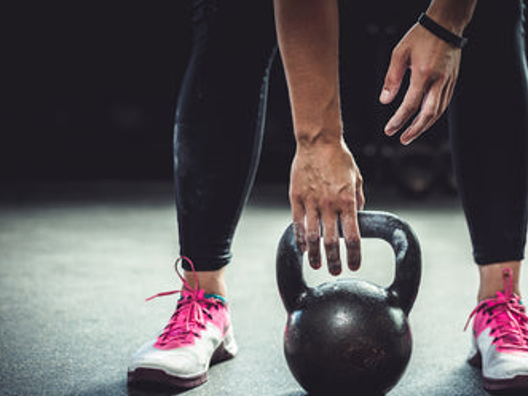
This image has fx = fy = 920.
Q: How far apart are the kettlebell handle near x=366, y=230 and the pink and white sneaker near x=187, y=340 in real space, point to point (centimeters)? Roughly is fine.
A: Just about 33 centimeters.
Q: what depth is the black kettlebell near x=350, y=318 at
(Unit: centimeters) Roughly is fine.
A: Close to 125 centimeters.
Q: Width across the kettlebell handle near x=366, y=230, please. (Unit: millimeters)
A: 201 millimeters, roughly.
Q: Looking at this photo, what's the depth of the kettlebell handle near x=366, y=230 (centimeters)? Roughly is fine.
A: Close to 128 centimeters.
